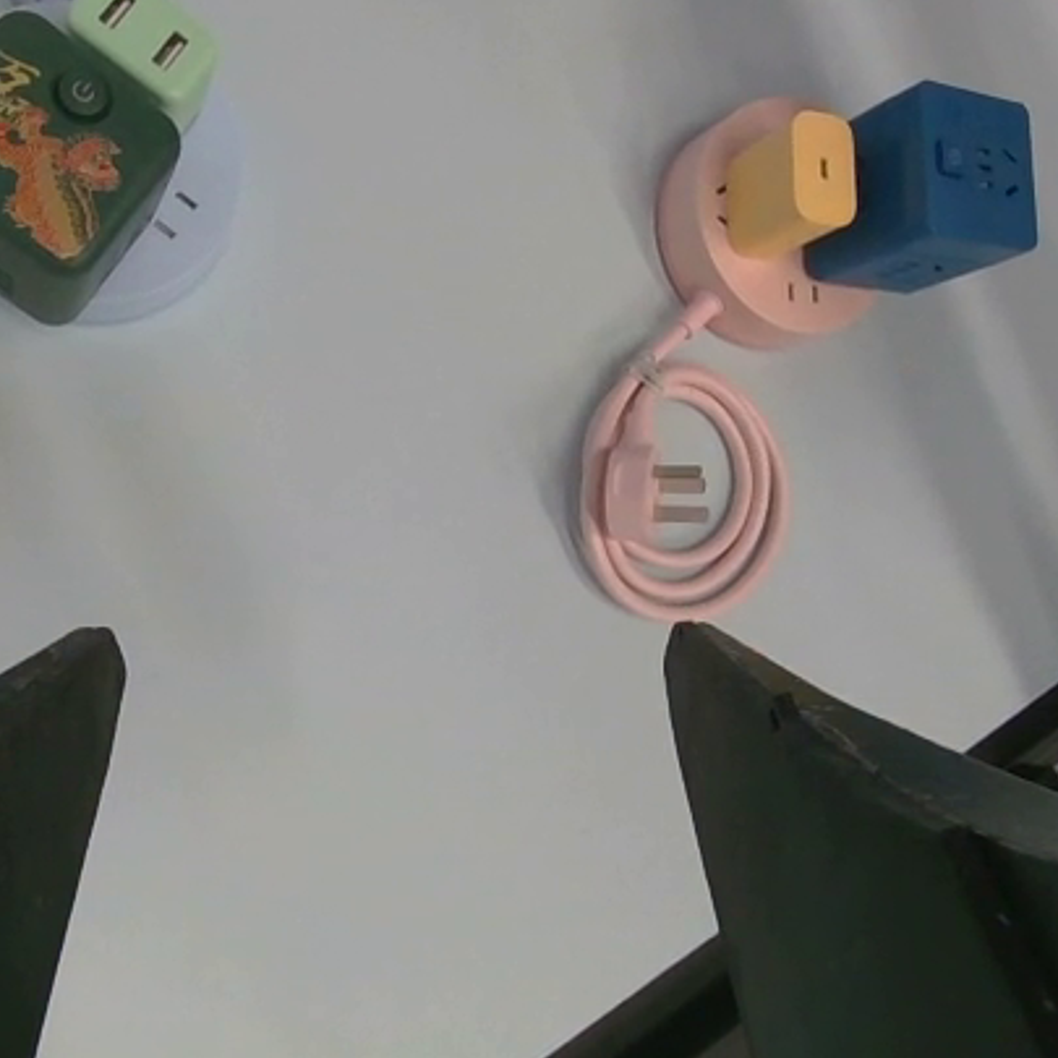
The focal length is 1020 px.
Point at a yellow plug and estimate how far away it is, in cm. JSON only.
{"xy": [790, 199], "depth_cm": 37.7}
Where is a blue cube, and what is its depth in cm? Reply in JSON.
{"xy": [946, 186], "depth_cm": 37.3}
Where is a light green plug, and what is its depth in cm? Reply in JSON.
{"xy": [126, 22], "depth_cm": 29.0}
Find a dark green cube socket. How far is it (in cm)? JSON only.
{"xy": [35, 160], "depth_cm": 26.4}
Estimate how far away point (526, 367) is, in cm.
40.8
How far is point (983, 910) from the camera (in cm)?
6.8
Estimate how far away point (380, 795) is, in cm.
37.6
